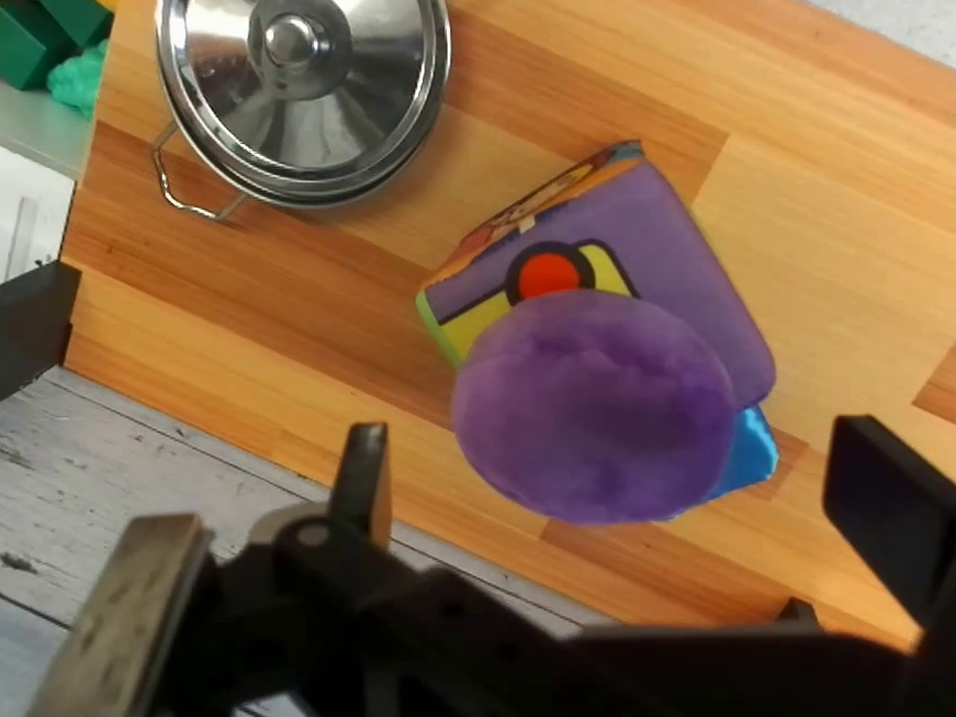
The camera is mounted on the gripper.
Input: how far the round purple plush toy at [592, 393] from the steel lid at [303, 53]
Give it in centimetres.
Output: 16.5 centimetres
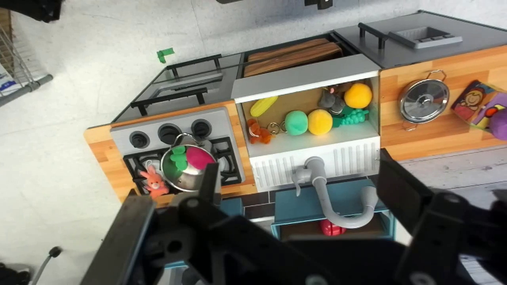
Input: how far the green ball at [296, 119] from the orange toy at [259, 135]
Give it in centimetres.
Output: 10.7 centimetres
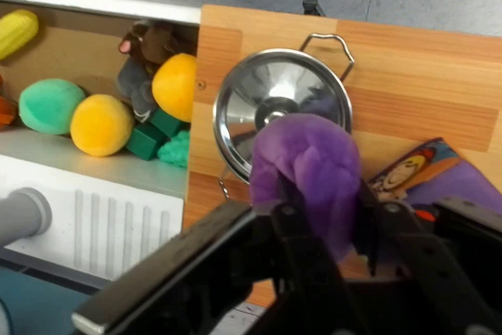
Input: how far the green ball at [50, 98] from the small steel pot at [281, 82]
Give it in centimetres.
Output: 30.8 centimetres
